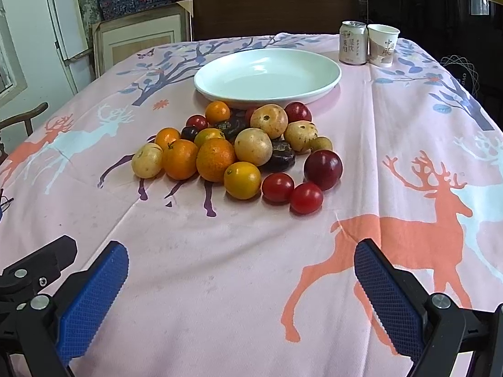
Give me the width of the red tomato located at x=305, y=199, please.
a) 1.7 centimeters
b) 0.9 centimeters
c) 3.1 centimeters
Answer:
c) 3.1 centimeters
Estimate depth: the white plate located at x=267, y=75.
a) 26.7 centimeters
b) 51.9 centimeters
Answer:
b) 51.9 centimeters
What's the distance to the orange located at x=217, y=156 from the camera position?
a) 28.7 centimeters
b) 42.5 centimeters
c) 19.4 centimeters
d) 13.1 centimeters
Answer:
a) 28.7 centimeters
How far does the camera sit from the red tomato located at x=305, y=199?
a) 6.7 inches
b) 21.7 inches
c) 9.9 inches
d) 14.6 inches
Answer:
c) 9.9 inches
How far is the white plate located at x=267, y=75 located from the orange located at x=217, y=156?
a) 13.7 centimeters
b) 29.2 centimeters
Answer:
b) 29.2 centimeters
